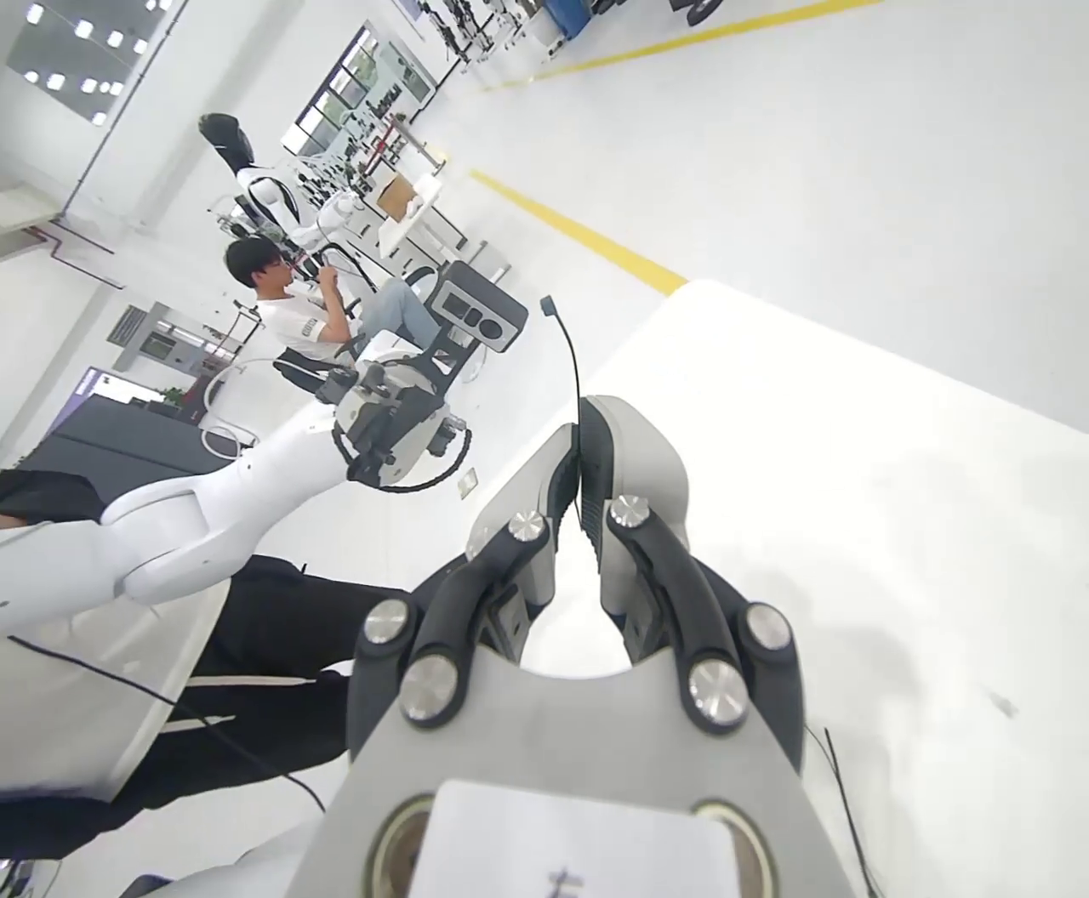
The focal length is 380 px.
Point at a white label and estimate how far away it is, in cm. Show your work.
Position in the image: (493, 840)
Opposite edges: (424, 839), (731, 839)
Span in pixels = 731 − 424 = 307 px
Actual span ≈ 3.5 cm
Distance from the camera = focal length × actual span ÷ span in pixels = 380 × 3.5 ÷ 307 = 4.3 cm
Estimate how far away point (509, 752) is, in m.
0.05
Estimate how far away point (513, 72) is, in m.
5.01
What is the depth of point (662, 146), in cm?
219.1
